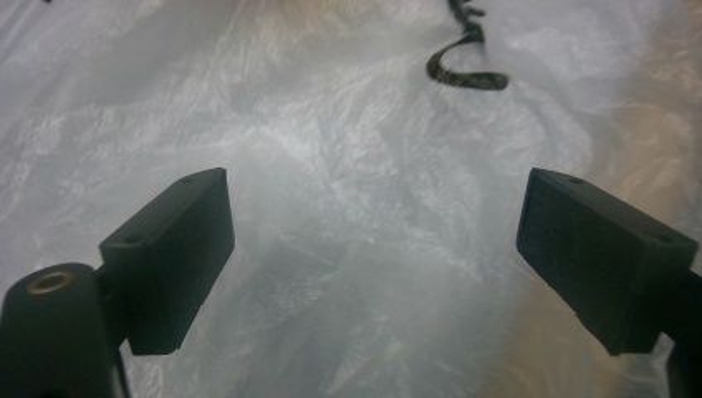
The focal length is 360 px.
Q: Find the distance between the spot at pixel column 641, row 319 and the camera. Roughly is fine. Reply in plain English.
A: Roughly 6 cm.
